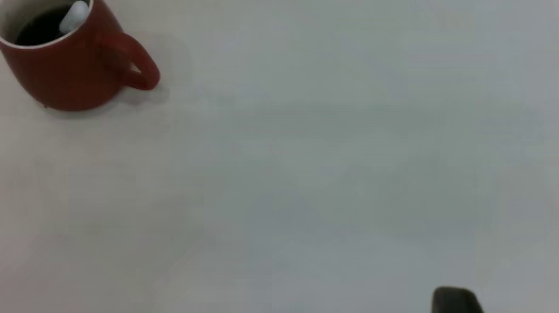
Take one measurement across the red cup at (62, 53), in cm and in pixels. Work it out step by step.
Real span ≈ 9.4 cm
Edges: (23, 87), (111, 12)
Span in pixels = √((111 − 23)² + (87 − 12)²) = 116 px
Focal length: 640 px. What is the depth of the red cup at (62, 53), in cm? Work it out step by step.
Depth = focal length × real span / span in pixels = 640 × 9.4 / 116 = 51.9 cm
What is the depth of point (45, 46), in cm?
48.2
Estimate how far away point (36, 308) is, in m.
0.47
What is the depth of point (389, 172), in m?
0.52
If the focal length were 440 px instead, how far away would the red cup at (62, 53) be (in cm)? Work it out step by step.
Depth = focal length × real span / span in pixels = 440 × 9.4 / 116 = 35.7 cm
